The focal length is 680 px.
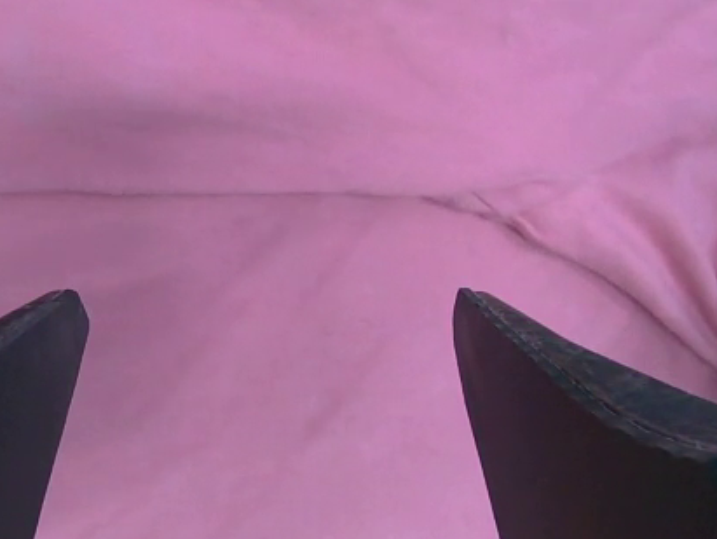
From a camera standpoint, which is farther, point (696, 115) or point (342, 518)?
point (696, 115)

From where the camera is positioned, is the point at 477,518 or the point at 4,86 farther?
the point at 477,518

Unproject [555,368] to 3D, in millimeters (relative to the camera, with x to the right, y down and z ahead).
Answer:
(28, 14, 101)

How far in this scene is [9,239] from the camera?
19.8 cm

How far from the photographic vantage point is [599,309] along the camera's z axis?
1.077 feet

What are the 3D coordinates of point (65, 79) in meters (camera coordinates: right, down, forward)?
(-0.089, -0.058, 0.196)

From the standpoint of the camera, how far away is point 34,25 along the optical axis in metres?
0.19

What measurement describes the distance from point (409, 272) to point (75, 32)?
0.489 ft

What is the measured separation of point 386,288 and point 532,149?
88 millimetres

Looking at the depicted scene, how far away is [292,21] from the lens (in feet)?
0.75

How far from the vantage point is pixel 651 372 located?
35.4 cm

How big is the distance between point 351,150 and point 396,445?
4.78 inches

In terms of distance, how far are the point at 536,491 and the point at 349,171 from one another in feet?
0.53

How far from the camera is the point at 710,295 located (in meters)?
0.36

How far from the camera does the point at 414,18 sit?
0.25 metres

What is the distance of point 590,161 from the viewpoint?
1.014ft

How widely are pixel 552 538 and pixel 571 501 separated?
0.01 metres

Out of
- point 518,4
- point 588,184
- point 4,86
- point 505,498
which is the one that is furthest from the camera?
point 588,184

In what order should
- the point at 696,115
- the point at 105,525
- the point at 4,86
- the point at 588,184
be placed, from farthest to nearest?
1. the point at 696,115
2. the point at 588,184
3. the point at 105,525
4. the point at 4,86

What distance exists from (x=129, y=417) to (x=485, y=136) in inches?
6.79

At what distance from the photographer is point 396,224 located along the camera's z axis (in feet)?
0.87

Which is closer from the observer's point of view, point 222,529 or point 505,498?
point 505,498

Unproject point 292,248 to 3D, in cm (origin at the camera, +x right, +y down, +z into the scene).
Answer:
(-2.4, -0.8, 24.5)
